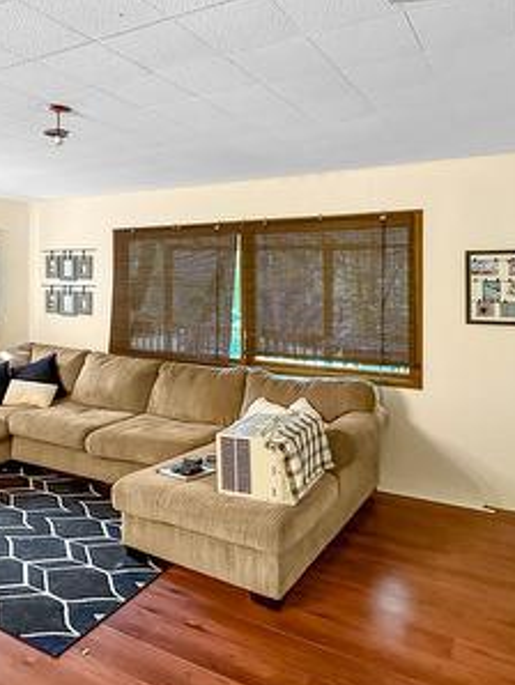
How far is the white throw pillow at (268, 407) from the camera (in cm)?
321.8
